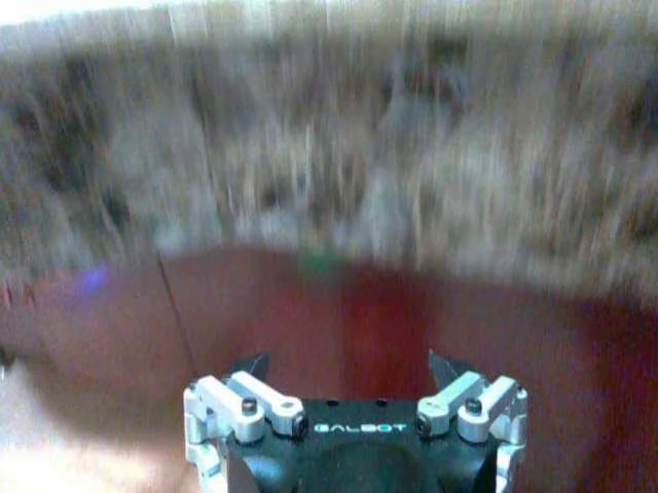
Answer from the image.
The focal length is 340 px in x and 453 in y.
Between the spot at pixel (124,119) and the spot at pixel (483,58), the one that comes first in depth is the spot at pixel (483,58).
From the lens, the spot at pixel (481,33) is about 24 centimetres away.
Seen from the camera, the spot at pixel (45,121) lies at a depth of 31 centimetres.
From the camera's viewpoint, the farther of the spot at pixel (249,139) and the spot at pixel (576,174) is the spot at pixel (249,139).
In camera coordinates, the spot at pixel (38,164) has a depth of 33 centimetres.
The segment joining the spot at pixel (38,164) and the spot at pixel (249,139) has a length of 21 centimetres.
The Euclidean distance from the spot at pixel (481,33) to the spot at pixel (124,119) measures 32 centimetres.
